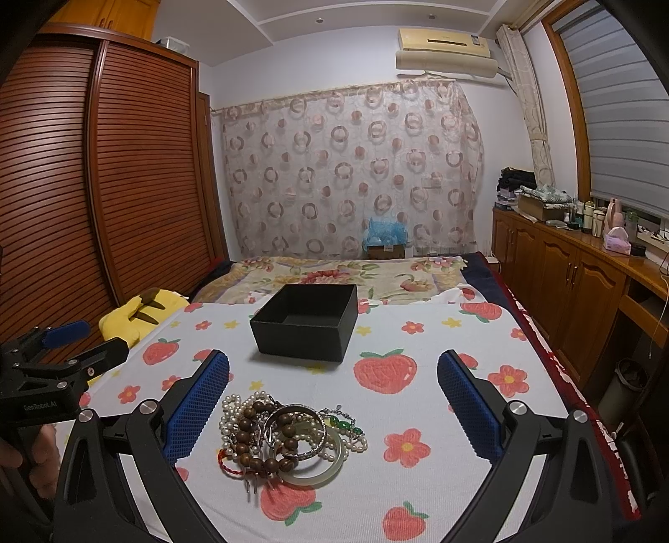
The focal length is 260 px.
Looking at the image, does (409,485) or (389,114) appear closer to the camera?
(409,485)

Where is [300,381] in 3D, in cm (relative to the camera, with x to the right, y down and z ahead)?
(-4.0, 12.3, 30.1)

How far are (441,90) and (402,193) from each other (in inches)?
40.14

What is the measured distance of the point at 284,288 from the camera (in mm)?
441

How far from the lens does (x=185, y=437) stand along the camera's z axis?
0.213ft

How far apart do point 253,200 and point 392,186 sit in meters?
1.252

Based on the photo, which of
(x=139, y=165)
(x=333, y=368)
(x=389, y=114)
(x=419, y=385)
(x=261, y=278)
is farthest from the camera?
(x=389, y=114)

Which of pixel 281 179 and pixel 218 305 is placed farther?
pixel 281 179

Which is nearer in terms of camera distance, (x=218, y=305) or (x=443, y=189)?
(x=218, y=305)

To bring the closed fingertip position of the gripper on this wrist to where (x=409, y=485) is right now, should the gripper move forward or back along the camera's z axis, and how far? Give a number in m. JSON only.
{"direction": "forward", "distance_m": 0.030}

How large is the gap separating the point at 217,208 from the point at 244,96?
3.702 ft

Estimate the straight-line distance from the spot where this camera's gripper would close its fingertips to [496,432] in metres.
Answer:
0.088

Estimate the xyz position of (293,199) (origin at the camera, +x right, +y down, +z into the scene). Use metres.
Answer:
(-0.351, -0.721, 2.160)

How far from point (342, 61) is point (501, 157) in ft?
5.241

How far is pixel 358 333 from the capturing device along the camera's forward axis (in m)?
0.386

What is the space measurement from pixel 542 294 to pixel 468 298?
0.814m

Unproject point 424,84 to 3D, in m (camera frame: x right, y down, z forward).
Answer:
(0.754, -1.644, 1.574)

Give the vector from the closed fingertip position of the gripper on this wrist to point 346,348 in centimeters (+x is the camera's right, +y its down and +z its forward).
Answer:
(1.8, 5.6, 22.2)

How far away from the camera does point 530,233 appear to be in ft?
4.363

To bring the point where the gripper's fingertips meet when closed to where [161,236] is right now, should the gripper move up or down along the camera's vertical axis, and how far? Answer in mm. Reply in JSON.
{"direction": "up", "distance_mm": 246}

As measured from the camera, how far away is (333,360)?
13.00 inches

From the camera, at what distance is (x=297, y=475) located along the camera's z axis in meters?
0.182

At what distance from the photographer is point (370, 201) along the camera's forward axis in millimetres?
2088

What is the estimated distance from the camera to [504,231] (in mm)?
1747

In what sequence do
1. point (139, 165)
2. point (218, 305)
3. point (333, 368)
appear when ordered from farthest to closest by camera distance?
1. point (139, 165)
2. point (218, 305)
3. point (333, 368)

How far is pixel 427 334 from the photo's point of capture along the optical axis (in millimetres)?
358

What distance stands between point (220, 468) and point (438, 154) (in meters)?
2.244
